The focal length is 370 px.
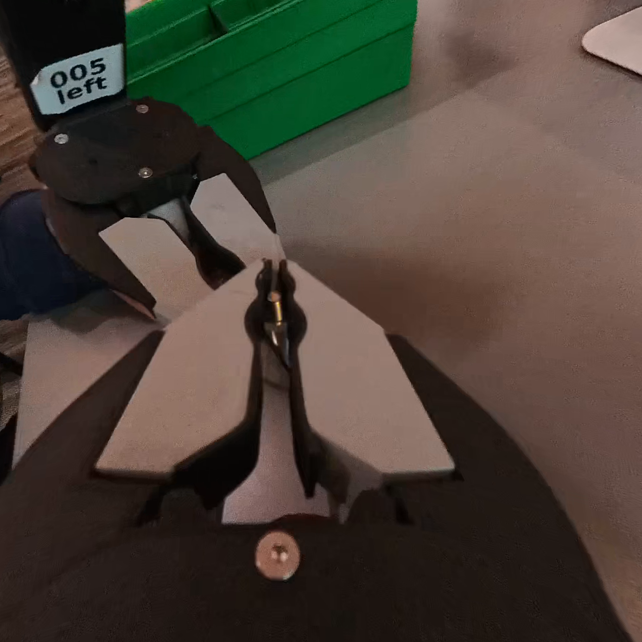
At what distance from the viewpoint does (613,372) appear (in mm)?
181

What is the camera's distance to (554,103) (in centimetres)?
28.4

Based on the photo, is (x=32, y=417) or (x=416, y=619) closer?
(x=416, y=619)

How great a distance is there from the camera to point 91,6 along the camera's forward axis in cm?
11.4

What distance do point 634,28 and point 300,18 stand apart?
0.26 metres

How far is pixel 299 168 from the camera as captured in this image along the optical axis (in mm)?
311

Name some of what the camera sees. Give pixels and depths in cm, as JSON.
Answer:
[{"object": "green divided bin", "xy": [289, 55], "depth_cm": 27.1}, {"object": "bolt", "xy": [276, 308], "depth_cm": 13.0}]

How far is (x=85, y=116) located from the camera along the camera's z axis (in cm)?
15.6

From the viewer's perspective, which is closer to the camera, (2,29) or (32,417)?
(2,29)

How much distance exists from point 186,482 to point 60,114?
177 millimetres

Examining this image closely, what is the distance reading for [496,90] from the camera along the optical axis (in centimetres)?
30.7

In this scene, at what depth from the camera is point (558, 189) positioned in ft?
0.79

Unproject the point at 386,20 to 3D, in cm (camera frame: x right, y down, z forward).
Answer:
(4.8, -23.3, 28.2)

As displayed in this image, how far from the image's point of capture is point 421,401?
82mm

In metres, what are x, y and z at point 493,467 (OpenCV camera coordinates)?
(0.029, 0.025, 0.071)

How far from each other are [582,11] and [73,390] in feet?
1.69

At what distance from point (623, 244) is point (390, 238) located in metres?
0.12

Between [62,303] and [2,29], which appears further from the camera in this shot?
[62,303]
